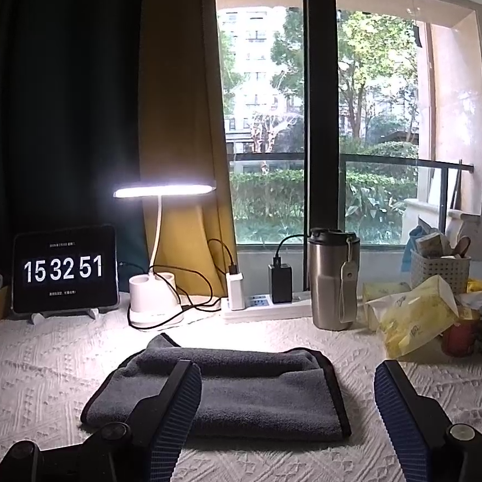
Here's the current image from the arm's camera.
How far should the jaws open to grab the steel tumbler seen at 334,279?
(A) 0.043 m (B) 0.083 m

(B) 0.083 m

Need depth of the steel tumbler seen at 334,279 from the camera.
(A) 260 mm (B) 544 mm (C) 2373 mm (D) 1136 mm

(B) 544 mm

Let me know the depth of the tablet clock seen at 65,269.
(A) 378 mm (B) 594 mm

(B) 594 mm

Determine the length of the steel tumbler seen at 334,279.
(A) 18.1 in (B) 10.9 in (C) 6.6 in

(C) 6.6 in

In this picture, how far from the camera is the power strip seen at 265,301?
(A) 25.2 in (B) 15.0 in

(A) 25.2 in

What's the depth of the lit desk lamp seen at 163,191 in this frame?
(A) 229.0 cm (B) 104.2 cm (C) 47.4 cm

(C) 47.4 cm

